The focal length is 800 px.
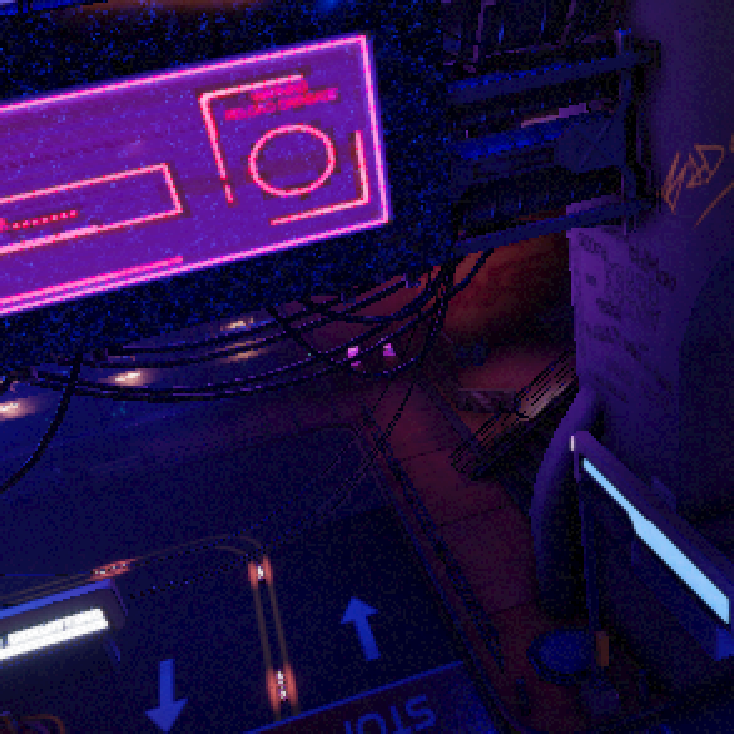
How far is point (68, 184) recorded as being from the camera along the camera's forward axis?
11364mm

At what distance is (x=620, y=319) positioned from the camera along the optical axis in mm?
16373

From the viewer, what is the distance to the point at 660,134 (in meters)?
13.6

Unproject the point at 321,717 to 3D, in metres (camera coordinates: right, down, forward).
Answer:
(-1.13, 8.80, 18.97)

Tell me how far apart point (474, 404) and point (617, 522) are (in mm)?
15563

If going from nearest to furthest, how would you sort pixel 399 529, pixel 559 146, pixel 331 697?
pixel 559 146, pixel 331 697, pixel 399 529

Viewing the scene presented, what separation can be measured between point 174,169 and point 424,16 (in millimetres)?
3779

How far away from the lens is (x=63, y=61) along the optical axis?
10.6 metres

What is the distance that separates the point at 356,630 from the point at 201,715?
15.4 ft

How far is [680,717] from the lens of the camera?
16.5 m

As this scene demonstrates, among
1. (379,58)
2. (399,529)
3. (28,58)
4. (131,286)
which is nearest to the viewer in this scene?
(28,58)

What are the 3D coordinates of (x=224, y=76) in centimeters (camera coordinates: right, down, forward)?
(-169, -344, 1109)

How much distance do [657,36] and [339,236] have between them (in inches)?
227

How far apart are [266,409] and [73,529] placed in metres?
10.1

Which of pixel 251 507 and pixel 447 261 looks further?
pixel 251 507

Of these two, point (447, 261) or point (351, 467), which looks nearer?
point (447, 261)

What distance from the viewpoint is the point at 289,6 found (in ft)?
35.5

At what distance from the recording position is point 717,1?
37.7ft

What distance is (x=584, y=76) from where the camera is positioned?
13069 millimetres

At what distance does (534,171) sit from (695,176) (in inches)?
101

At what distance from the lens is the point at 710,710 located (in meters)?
16.5

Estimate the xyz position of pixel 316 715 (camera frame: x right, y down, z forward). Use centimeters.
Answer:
(-126, 879, 1910)
